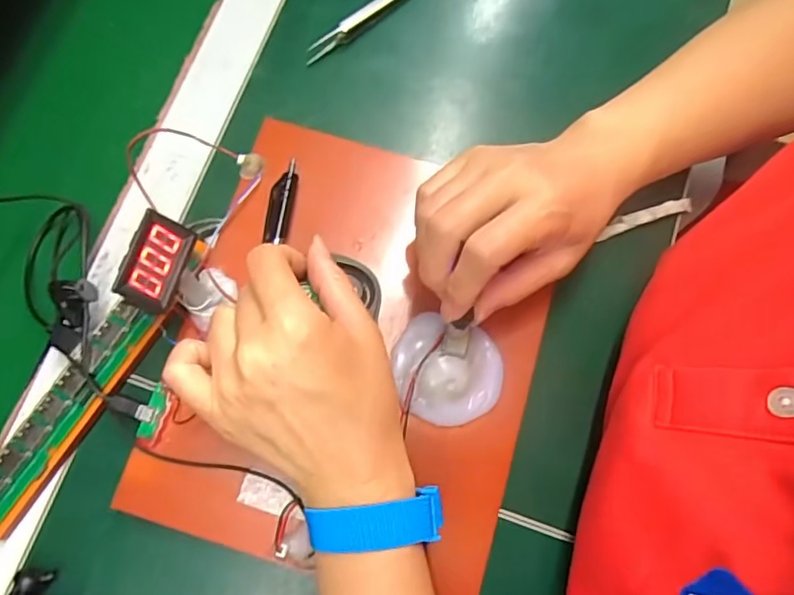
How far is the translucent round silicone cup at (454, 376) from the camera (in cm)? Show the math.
Opposite edges: (437, 313), (438, 426)
Actual size ≈ 6.4 cm
Size in pixels = √((438 - 437)² + (426 - 313)²) = 113 px
Focal length ≈ 560 px
Distance from the camera = focal length · actual size / size in pixels = 560 · 6.4 / 113 = 31.7 cm
